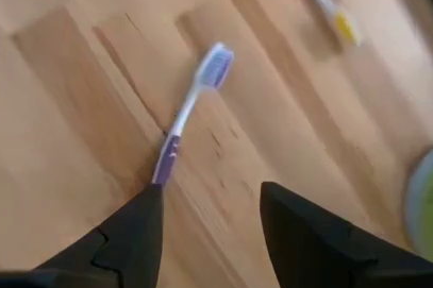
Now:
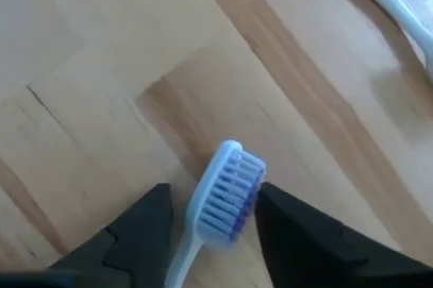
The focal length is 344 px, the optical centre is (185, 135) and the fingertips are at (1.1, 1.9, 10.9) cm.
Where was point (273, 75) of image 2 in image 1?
[246, 17]
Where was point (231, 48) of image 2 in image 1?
[225, 2]
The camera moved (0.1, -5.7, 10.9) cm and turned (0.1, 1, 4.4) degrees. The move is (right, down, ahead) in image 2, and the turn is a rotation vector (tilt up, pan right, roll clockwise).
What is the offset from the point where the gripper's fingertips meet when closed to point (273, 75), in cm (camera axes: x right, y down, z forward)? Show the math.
Match in image 1: (246, 17)
Lens distortion: small
Without the rotation = (246, 17) rotated by (-0.1, -1, -4.4) degrees = (231, 14)
Shift in y = 14 - 75 = -61 px
Pixels from centre = 14 - 135 = -121 px
Depth = (focal length · move down - pixels from centre · move ahead) / shift = (344 · (-5.7) - (-121) · 10.9) / (-61) = (-1960.8 - (-1318.9)) / (-61) = -641.9 / (-61) = 10.5 cm
Right of the camera = (x - centre x) · depth / focal length = (273 - 185) · 10.5 / 344 = 2.7 cm
Down from the camera = (y - centre y) · depth / focal length = (75 - 135) · 10.5 / 344 = -1.8 cm
From the fingertips = (right, down, depth) - fingertips = (2.7, -1.8, 10.5) - (1.1, 1.9, 10.9) = (1.6, -3.7, -0.4) cm
Between the fingers? no
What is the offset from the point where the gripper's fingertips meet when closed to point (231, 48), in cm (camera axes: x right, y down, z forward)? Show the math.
Match in image 1: (225, 2)
Lens distortion: small
Without the rotation = (225, 2) rotated by (-0.1, -1, -4.4) degrees = (209, 0)
Shift in y = 0 - 48 = -48 px
Pixels from centre = 0 - 135 = -135 px
Depth = (focal length · move down - pixels from centre · move ahead) / shift = (344 · (-5.7) - (-135) · 10.9) / (-48) = (-1960.8 - (-1471.5)) / (-48) = -489.3 / (-48) = 10.2 cm
Right of the camera = (x - centre x) · depth / focal length = (231 - 185) · 10.2 / 344 = 1.4 cm
Down from the camera = (y - centre y) · depth / focal length = (48 - 135) · 10.2 / 344 = -2.6 cm
From the fingertips = (right, down, depth) - fingertips = (1.4, -2.6, 10.2) - (1.1, 1.9, 10.9) = (0.3, -4.5, -0.7) cm
Between the fingers? no
